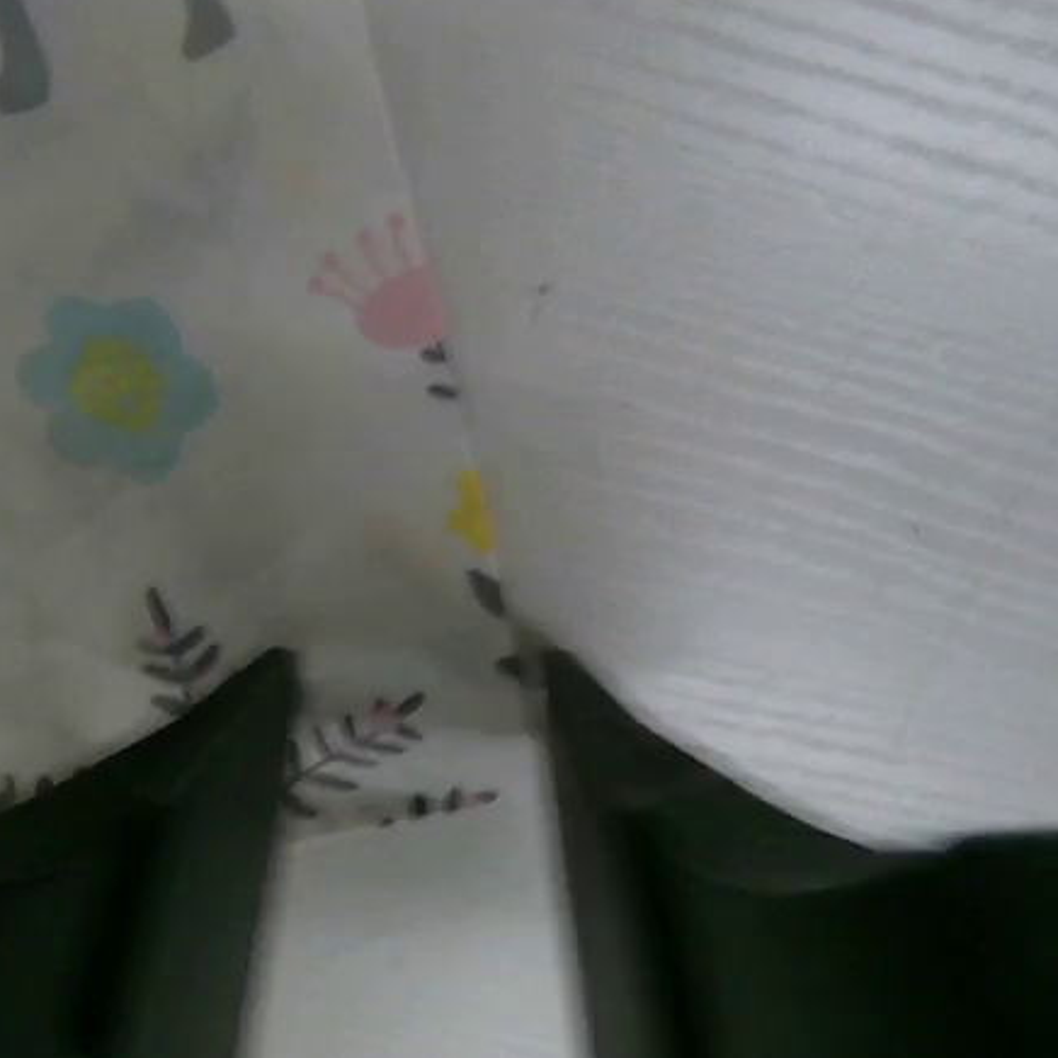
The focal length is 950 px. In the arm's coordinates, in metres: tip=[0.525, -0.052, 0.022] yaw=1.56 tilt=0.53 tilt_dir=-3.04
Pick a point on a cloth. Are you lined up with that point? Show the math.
Cloth: at (66, 408)
Where the gripper would land: (411, 665)
Offset right in the image ≈ -0.047 m
Offset up in the image ≈ 0.041 m
Image right, in the arm's axes = (cos(yaw), sin(yaw)) = (cos(1.56), sin(1.56)) = (0.011, 1.000)
Image up, in the arm's axes = (-sin(yaw), cos(yaw)) = (-1.000, 0.011)
Move = offset right × image right + offset up × image up = -0.047 × (0.011, 1.000) + 0.041 × (-1.000, 0.011) = (-0.042, -0.047) m
New position = tip + move = (0.525, -0.052) + (-0.042, -0.047) = (0.483, -0.099) m
Distance to move = √((-0.042)² + (-0.047)²) = 0.063 m
Lined up (within 0.02 m)? 0.063 ≥ 0.02, so no
